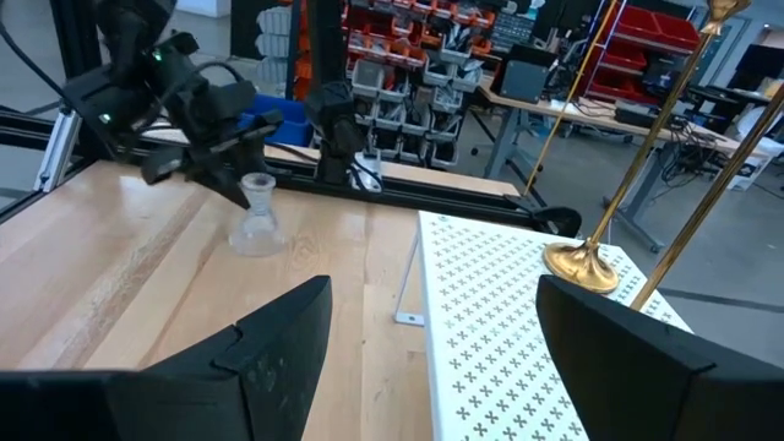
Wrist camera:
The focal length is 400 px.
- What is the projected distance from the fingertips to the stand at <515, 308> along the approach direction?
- ~0.156 meters.
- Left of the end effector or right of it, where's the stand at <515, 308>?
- Right.
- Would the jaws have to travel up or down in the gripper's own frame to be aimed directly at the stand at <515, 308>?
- Down.
